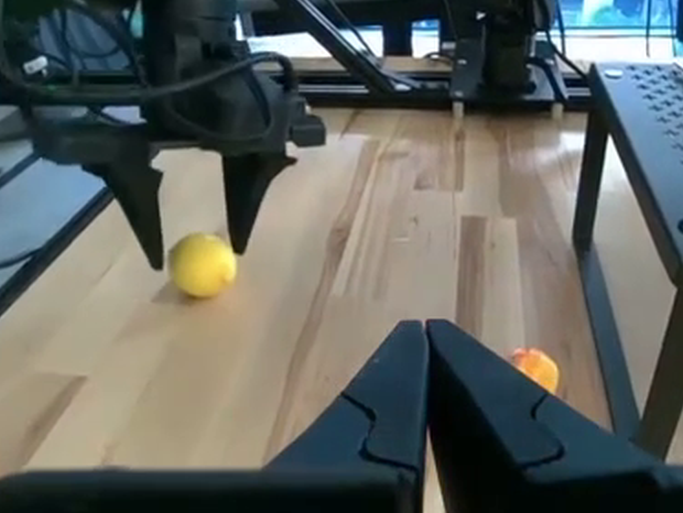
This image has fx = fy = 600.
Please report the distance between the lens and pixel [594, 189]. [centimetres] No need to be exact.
~42 cm
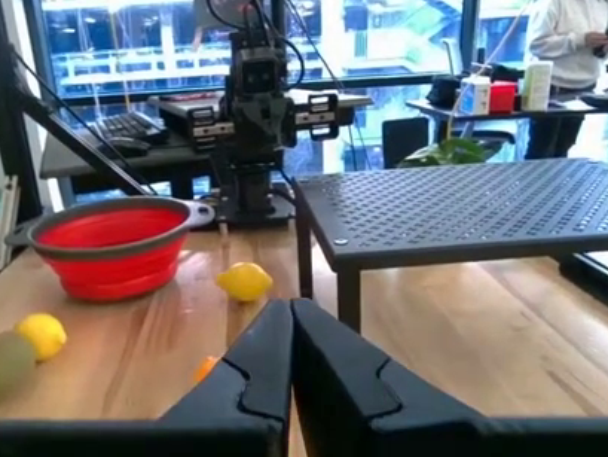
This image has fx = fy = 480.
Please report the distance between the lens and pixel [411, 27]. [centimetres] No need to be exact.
~372 cm
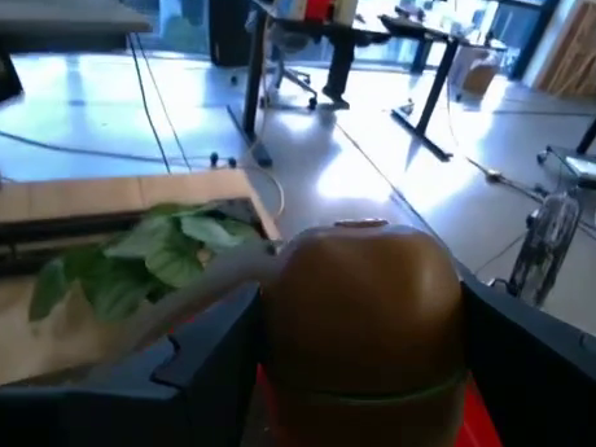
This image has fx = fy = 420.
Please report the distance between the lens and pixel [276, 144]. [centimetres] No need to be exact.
~264 cm
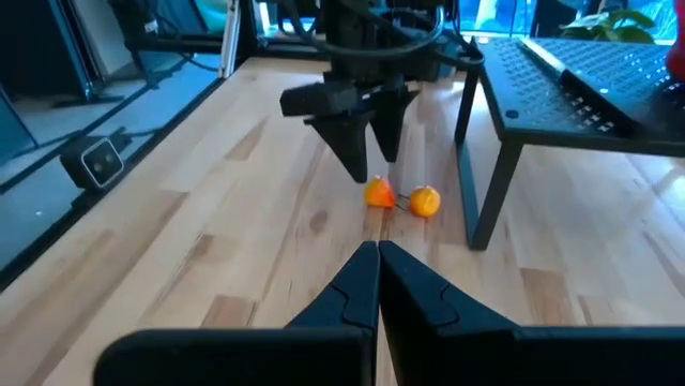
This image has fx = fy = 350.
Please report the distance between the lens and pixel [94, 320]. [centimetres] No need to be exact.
~28 cm
